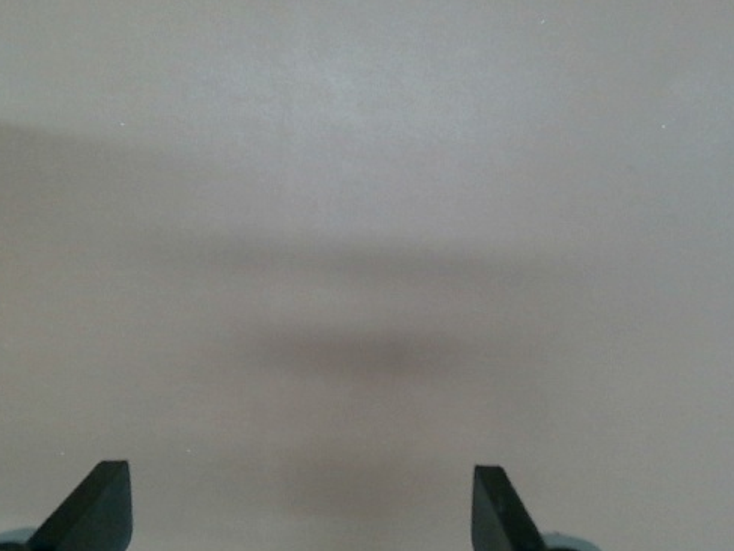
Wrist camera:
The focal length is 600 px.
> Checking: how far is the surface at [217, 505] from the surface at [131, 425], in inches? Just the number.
4.7
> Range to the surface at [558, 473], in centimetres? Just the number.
62.0
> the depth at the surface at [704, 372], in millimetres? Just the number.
603
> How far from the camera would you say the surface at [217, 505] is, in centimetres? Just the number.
61.3
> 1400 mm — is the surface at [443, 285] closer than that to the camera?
yes
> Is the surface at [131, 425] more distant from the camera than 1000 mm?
no
